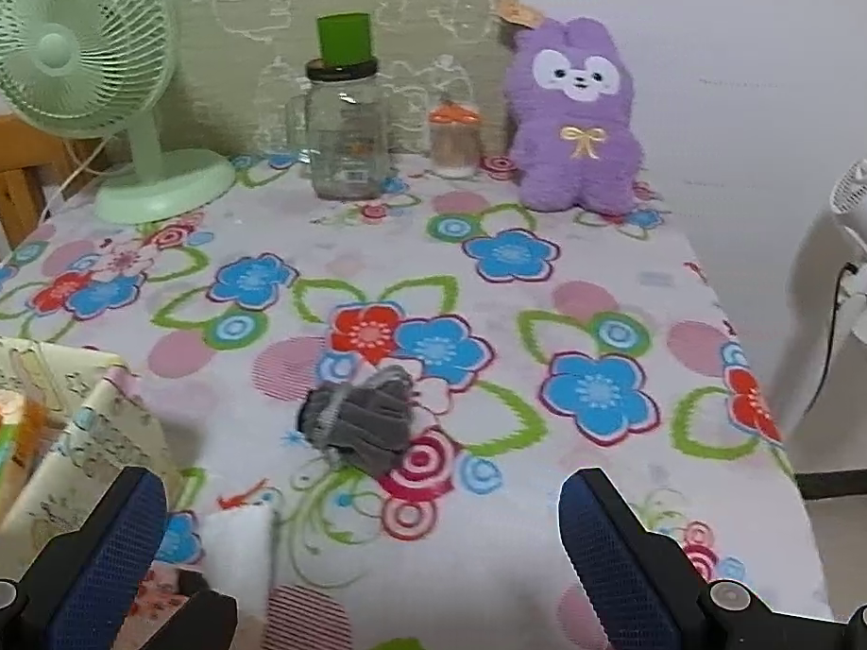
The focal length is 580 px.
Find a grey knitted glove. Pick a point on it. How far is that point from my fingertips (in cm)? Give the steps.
Where the fingertips would meet: at (365, 480), depth ≈ 12.9 cm
Grey knitted glove: at (362, 416), depth ≈ 30.9 cm
Forward = object depth − fingertip depth = 30.9 − 12.9 = 18.0 cm
Right of the fingertips ≈ 0.0 cm
Down from the fingertips ≈ 1.5 cm
Total distance = √(forward² + right² + down²) = √(18.0² + 0.0² + 1.5²) = 18.1 cm
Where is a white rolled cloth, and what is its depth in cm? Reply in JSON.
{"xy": [239, 548], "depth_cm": 26.0}
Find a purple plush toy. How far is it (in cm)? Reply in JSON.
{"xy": [574, 118], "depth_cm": 52.0}
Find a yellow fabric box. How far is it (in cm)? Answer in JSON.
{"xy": [102, 420], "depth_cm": 23.9}
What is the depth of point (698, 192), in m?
0.66
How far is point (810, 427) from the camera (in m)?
0.87
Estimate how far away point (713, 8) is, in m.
0.52
